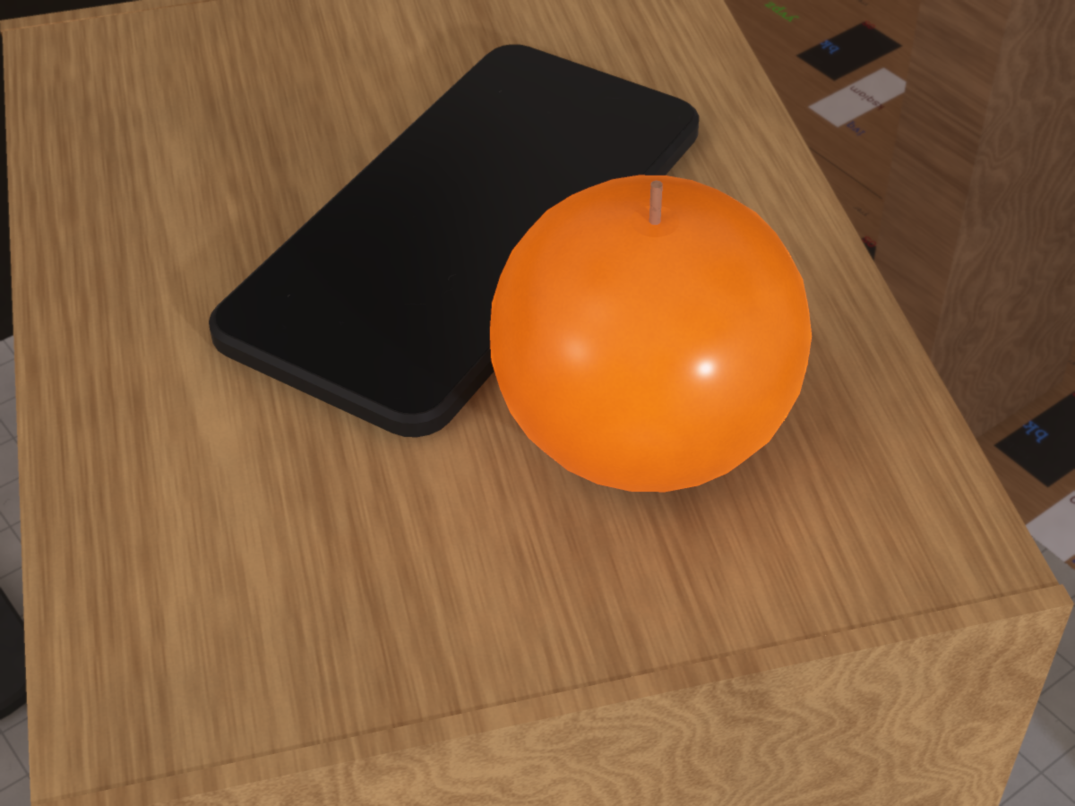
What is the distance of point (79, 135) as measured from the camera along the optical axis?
0.491 metres

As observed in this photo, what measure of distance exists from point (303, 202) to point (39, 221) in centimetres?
7.4

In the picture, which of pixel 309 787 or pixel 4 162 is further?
pixel 4 162

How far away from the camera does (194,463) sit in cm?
40.1

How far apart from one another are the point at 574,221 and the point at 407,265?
86 millimetres

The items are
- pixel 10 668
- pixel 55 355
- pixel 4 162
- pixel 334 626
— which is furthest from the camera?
pixel 10 668

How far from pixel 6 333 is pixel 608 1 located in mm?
319

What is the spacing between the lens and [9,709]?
0.726 metres

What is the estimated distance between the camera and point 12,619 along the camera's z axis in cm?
75.4

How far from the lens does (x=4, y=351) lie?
88.7cm

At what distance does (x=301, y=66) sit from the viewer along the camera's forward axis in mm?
513

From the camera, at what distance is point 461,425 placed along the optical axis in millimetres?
409

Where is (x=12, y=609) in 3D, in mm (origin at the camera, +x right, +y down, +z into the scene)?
(-241, 95, 759)

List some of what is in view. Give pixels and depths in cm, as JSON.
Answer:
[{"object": "phone", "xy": [441, 236], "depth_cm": 44.5}]

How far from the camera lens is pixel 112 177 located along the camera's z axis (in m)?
0.477

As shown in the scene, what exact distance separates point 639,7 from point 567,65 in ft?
0.164

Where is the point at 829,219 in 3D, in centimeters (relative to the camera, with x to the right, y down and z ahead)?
(8.1, -5.1, 46.0)

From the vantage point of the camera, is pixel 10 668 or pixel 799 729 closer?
pixel 799 729
